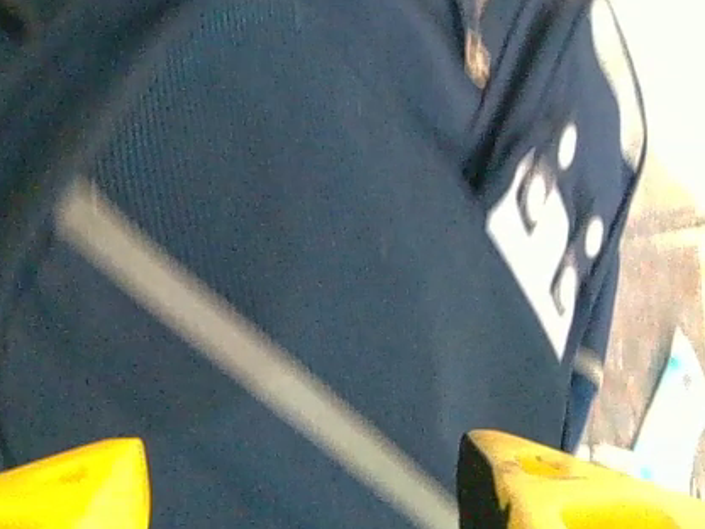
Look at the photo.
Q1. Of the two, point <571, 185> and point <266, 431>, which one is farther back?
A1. point <571, 185>

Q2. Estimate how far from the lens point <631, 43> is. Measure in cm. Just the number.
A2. 57

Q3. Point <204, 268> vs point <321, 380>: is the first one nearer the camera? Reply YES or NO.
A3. YES.

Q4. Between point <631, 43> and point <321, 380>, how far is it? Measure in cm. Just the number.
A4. 50

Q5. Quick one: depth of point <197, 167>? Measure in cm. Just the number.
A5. 16

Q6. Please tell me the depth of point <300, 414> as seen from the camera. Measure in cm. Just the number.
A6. 18

